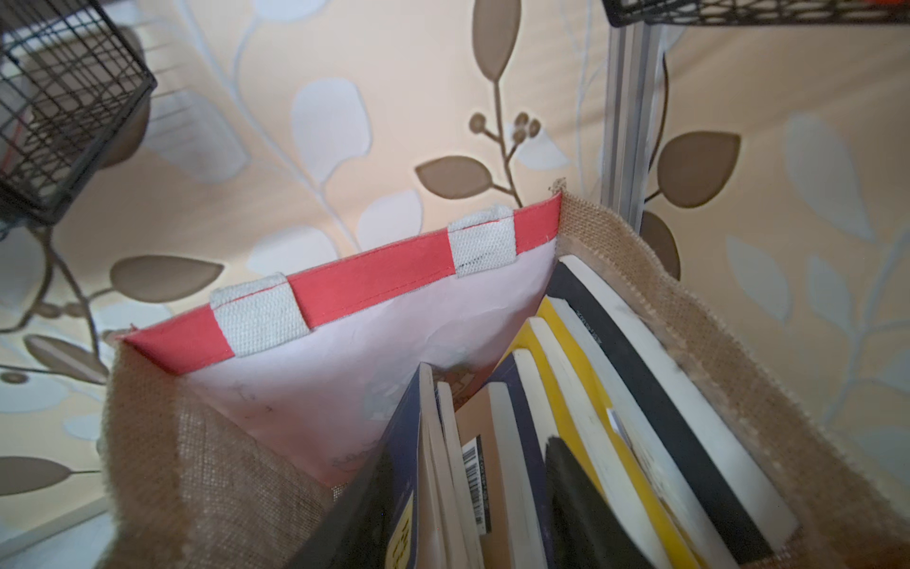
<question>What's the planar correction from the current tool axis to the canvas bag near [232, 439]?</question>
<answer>It's 13 cm left and 7 cm down in the gripper's frame.</answer>
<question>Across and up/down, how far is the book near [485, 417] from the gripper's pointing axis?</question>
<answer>The alignment correction needed for the book near [485, 417] in the end effector's frame is 1 cm right and 5 cm down.</answer>
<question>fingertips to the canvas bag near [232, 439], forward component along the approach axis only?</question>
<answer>Close to 6 cm.</answer>
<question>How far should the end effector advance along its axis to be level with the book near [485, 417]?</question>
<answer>6 cm along the approach axis.</answer>
